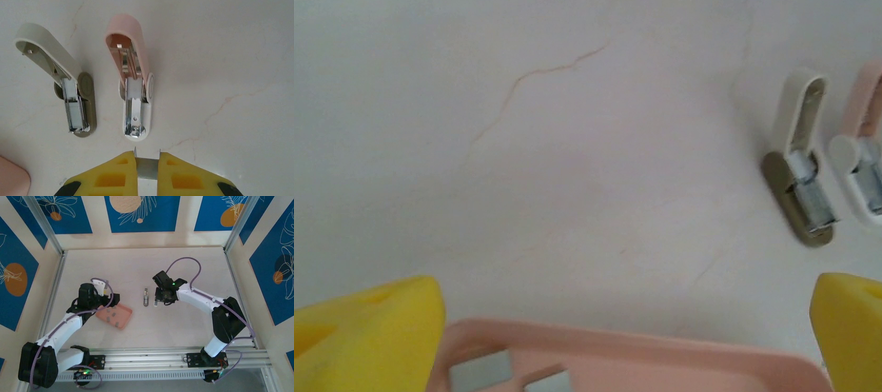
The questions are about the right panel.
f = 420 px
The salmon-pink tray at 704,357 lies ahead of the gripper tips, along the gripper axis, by 7.6 centimetres.
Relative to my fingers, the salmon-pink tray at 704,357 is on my right.
